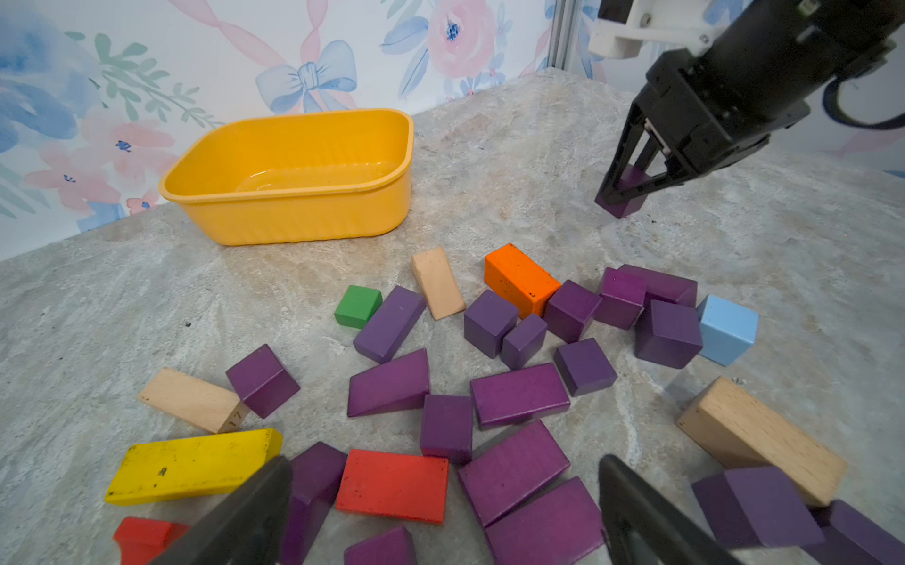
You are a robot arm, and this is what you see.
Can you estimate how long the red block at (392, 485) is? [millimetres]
59 millimetres
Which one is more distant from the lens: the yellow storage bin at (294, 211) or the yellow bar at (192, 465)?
the yellow storage bin
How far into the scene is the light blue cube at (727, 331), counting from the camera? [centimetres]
20.9 centimetres
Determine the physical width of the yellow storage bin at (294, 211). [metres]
0.234 metres
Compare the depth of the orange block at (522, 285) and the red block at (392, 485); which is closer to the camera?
the red block
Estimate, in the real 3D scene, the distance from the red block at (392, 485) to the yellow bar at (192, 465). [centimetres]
12.3 centimetres
